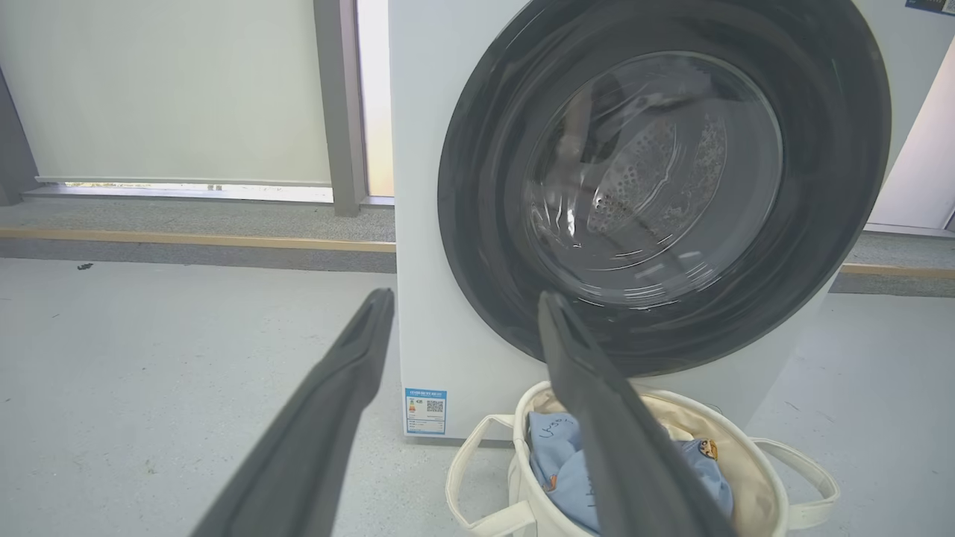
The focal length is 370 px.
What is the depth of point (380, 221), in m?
1.335
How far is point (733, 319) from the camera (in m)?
0.473
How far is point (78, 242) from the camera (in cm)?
116.1
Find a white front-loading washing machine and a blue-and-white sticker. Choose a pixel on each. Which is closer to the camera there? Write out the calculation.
White front-loading washing machine: pixel (647, 142), depth ≈ 43.9 cm
Blue-and-white sticker: pixel (426, 409), depth ≈ 60.9 cm
Comparison: 43.9 < 60.9
Closer: white front-loading washing machine
